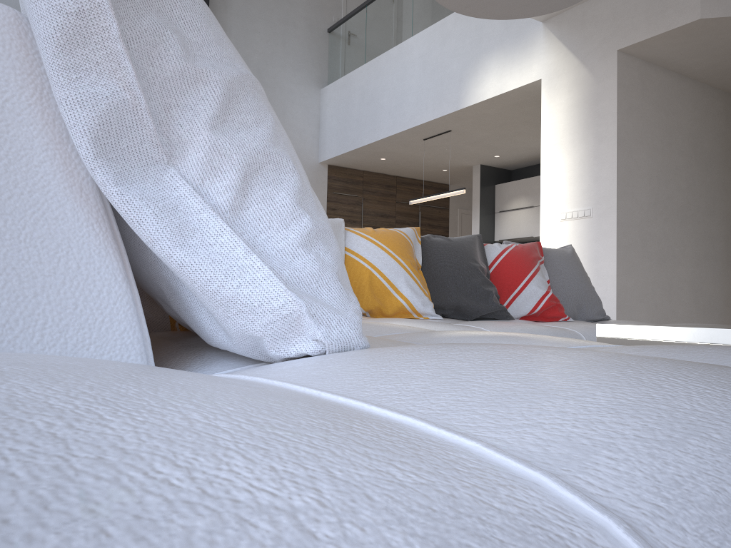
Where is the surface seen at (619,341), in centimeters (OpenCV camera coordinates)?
(62, 16, 155)

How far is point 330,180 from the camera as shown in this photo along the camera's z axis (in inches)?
354

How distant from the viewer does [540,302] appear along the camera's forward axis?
2877mm

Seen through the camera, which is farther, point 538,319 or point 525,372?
point 538,319

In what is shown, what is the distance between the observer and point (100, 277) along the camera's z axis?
1.80 feet

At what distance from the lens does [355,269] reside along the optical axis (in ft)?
8.04

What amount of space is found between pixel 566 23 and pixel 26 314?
18.3 ft

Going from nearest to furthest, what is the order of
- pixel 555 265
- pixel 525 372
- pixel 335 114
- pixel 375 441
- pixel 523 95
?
1. pixel 375 441
2. pixel 525 372
3. pixel 555 265
4. pixel 523 95
5. pixel 335 114

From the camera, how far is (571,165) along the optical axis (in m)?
5.17

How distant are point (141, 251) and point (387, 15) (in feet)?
25.7

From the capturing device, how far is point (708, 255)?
5.45 meters

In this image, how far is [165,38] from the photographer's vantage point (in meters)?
0.54

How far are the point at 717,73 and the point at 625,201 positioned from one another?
1.51 meters

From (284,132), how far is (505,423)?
1.58 ft

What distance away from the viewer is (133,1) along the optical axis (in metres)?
0.52

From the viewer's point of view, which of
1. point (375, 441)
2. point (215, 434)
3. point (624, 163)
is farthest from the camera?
point (624, 163)

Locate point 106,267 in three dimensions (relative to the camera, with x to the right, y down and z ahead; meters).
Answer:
(-0.23, -0.01, 0.55)

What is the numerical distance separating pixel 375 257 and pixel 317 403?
2.20 m

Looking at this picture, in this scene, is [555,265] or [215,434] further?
[555,265]

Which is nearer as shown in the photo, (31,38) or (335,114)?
(31,38)

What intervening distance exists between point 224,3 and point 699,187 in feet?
20.1

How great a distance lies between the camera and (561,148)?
207 inches

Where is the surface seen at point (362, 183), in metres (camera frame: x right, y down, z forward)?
(-0.05, -1.33, 9.28)
